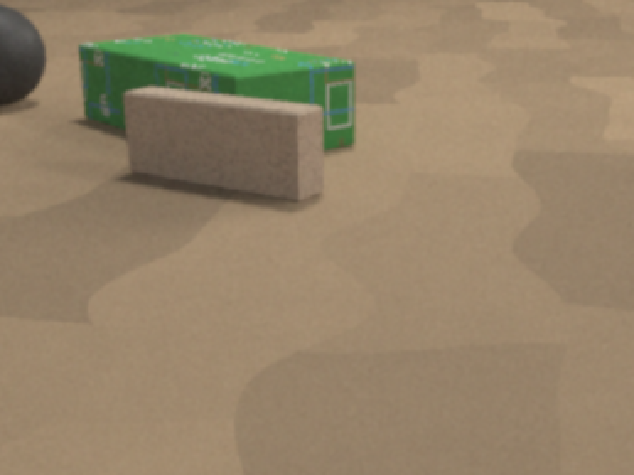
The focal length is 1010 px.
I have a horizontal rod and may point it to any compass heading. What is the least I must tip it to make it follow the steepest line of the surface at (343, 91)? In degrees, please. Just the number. 90
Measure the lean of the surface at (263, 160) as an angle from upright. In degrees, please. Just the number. 0
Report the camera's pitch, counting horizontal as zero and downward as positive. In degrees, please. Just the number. 18
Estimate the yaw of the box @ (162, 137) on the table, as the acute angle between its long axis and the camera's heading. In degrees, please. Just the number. 55
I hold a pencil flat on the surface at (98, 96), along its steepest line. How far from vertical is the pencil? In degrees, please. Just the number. 0
